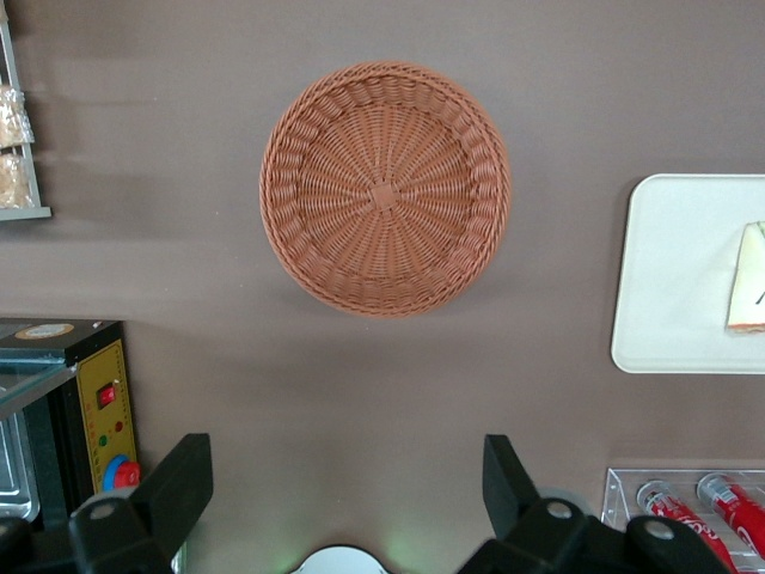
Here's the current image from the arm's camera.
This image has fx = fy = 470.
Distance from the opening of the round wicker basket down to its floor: 0.05 metres
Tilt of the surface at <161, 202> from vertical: 90 degrees
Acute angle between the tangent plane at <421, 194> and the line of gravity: 90 degrees
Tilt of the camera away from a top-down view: 13 degrees
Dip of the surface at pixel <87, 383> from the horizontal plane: 90 degrees
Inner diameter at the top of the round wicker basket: 0.28 metres
